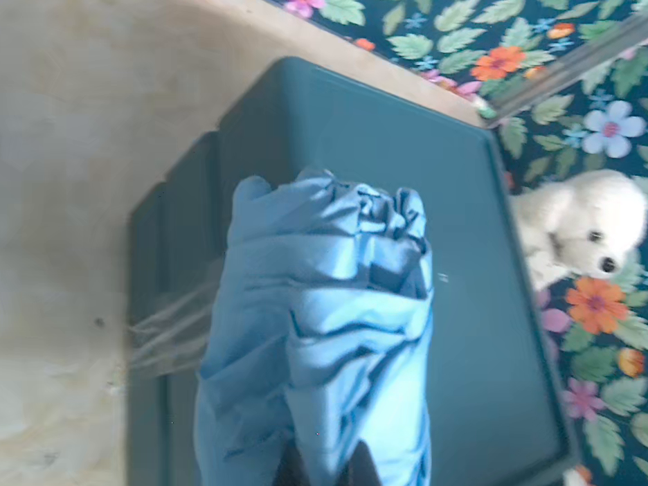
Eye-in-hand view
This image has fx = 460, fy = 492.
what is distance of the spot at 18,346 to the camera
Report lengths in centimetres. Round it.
31 cm.
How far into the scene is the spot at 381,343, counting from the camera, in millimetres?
The depth is 99 mm.
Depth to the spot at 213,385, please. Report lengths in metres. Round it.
Approximately 0.10 m.
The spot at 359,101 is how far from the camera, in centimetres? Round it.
I'd say 24 cm.
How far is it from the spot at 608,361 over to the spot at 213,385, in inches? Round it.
Approximately 32 in.
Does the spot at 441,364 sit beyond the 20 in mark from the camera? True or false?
false
